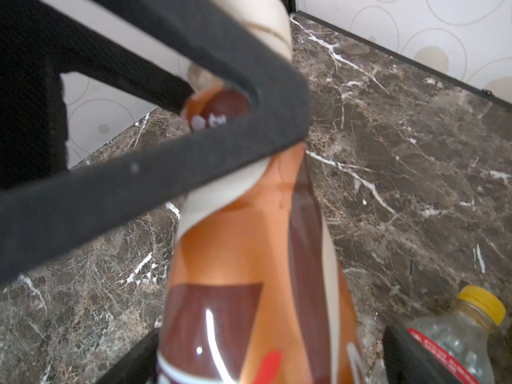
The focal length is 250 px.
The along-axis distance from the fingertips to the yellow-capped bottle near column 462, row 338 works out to 5.3 cm.
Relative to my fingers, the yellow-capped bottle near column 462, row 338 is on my right.
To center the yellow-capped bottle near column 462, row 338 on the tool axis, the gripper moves 13.4 cm to the right and 7.7 cm down.
